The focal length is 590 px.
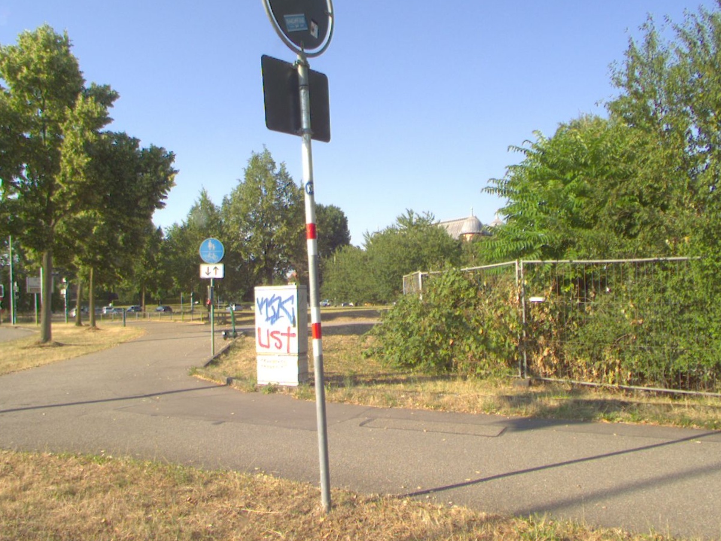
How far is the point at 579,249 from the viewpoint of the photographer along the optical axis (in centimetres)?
1100

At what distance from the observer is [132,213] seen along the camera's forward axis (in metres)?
18.0

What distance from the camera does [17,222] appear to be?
56.7ft

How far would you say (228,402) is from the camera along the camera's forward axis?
7979 mm

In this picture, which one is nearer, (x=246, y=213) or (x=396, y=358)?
(x=396, y=358)

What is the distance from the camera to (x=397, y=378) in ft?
33.9

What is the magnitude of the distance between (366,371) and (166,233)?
33.6 meters

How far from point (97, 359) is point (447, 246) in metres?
50.0

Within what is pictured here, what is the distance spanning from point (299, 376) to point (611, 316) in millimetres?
4858

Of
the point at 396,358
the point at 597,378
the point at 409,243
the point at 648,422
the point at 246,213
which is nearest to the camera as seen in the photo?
the point at 648,422

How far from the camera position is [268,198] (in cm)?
2973

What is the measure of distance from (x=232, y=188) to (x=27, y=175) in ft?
45.9

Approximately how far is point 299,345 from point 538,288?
4.09 meters

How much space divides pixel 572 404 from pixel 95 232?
77.0 ft

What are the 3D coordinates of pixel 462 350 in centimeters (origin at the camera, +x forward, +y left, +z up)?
(1117, -192, -147)

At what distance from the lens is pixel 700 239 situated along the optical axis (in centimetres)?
801

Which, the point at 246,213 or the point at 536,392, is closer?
the point at 536,392

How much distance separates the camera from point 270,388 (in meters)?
8.60

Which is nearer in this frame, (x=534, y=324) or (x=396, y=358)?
(x=534, y=324)

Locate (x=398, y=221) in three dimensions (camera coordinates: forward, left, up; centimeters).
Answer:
(6488, -410, 506)

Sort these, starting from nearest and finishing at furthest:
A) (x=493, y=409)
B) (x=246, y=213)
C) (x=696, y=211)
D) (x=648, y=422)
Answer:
(x=648, y=422)
(x=493, y=409)
(x=696, y=211)
(x=246, y=213)

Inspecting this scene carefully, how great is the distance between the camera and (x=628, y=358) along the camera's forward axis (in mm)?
8717

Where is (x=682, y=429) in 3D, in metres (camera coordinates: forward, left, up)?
(6.02, -3.25, -1.55)
